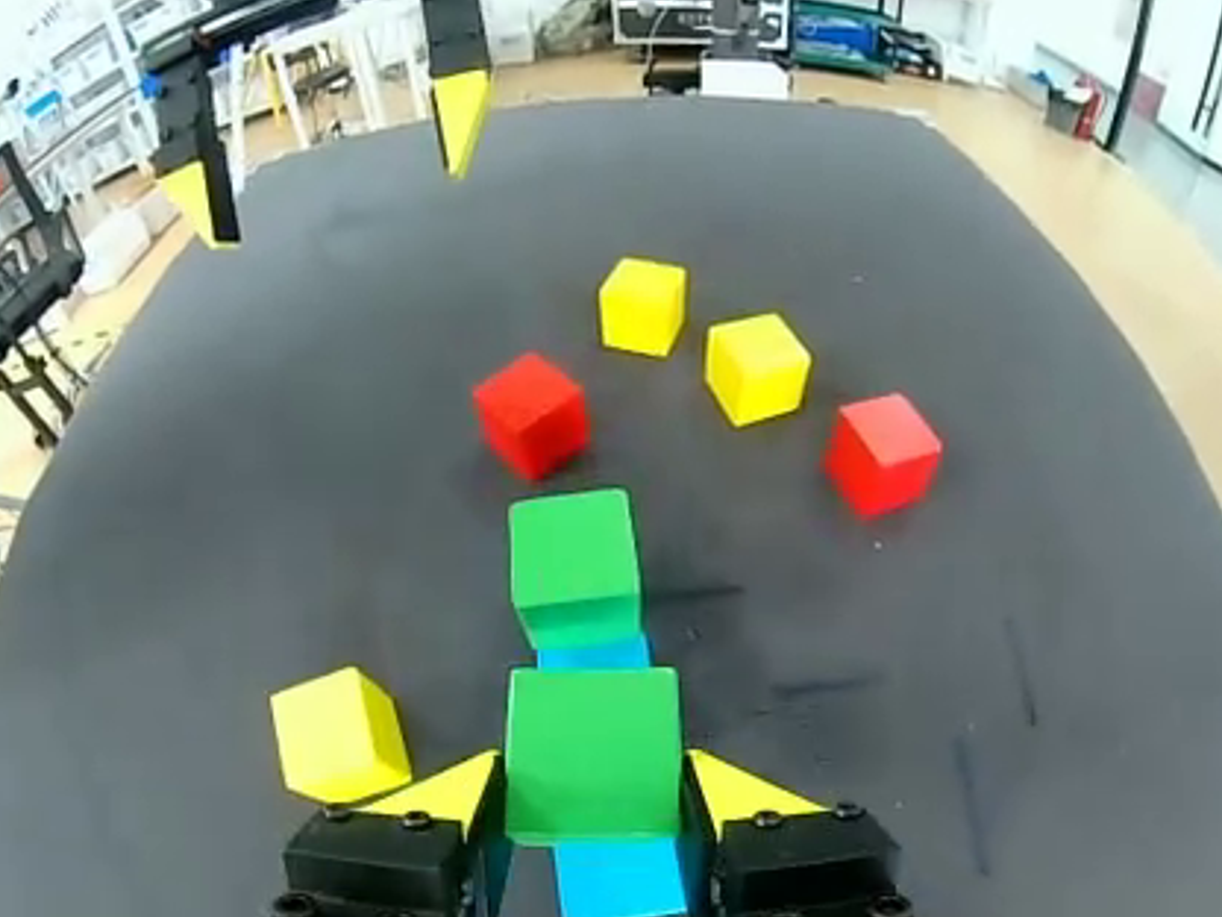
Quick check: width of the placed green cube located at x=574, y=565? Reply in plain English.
Best guess: 3.0 centimetres.

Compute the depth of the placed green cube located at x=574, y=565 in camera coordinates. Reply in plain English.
The camera is 14.7 centimetres from the placed green cube located at x=574, y=565.

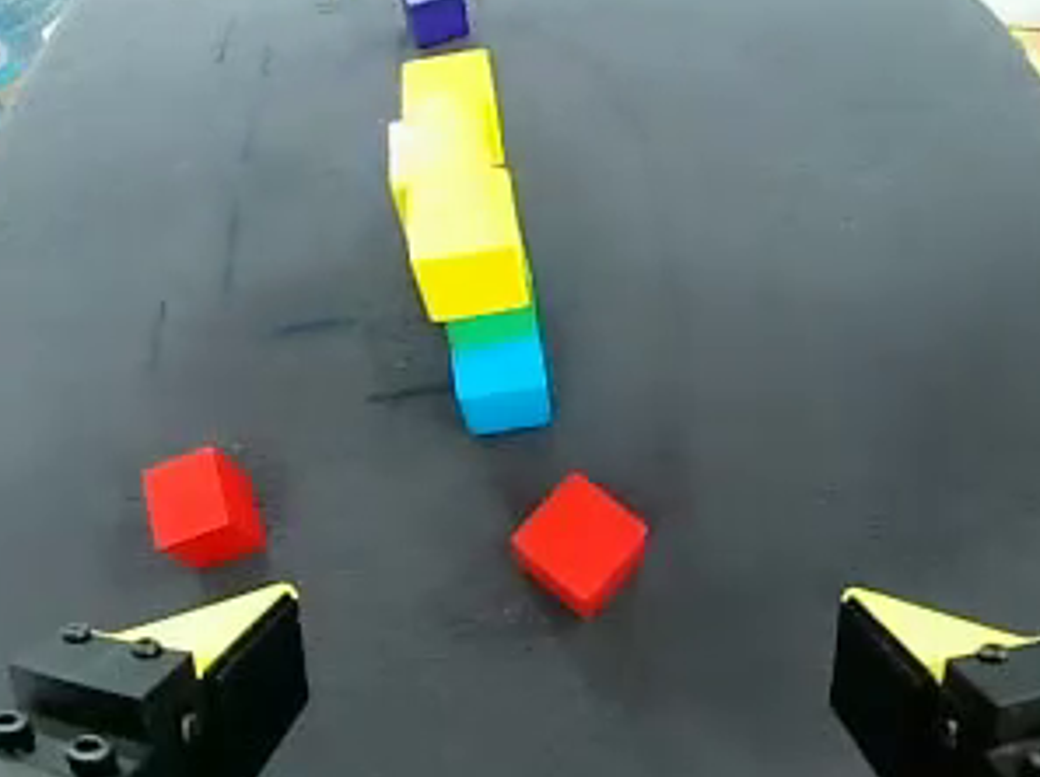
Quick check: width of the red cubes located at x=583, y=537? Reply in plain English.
Best guess: 3.4 centimetres.

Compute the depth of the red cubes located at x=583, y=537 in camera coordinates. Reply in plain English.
The camera is 21.4 centimetres from the red cubes located at x=583, y=537.

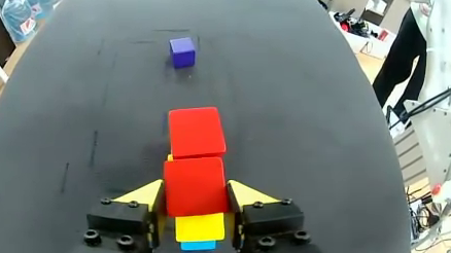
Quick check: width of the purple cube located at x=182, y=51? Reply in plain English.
Best guess: 3.4 centimetres.

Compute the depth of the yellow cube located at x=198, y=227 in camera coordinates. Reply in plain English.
The camera is 11.7 centimetres from the yellow cube located at x=198, y=227.

